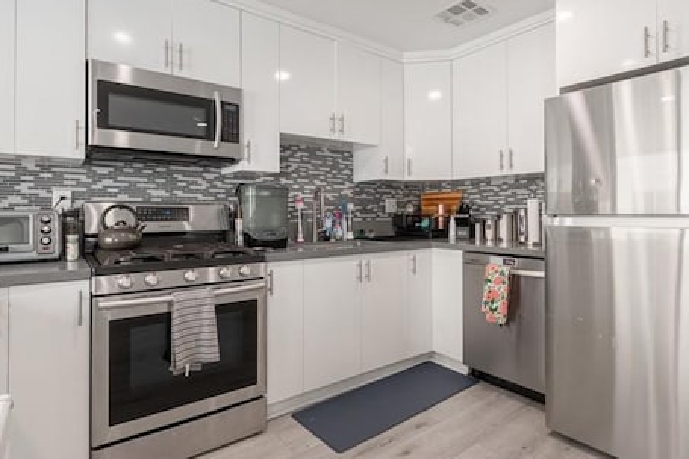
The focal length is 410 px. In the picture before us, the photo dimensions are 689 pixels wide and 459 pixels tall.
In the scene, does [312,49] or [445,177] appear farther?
[445,177]

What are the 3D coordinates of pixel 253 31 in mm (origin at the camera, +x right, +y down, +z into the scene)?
(-548, -1197, 2387)

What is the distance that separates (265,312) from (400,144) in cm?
177

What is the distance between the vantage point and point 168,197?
95.8 inches

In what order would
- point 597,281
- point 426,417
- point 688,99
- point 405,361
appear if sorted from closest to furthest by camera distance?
point 688,99 < point 597,281 < point 426,417 < point 405,361

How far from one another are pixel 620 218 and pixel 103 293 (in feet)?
7.29

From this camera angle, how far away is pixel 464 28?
9.06ft

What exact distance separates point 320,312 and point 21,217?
1.52 meters

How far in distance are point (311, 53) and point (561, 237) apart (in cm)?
187

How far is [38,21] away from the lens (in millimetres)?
1768

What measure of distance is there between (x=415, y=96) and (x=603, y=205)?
1.79 metres

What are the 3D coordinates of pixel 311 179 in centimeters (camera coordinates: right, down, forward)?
(-25, -39, 307)

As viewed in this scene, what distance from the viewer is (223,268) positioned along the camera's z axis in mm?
1979

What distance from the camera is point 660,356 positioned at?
67.2 inches

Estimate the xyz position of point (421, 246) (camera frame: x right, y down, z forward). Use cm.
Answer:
(55, 11, 290)

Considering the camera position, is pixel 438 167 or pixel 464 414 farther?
pixel 438 167

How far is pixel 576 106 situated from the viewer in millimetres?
1894

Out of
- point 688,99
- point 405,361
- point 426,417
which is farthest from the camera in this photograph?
point 405,361

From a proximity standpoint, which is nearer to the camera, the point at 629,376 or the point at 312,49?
the point at 629,376

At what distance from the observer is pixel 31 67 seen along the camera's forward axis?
5.81ft

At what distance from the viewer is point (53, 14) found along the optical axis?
1799 millimetres

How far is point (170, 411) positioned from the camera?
6.02ft

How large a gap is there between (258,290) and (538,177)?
6.97ft
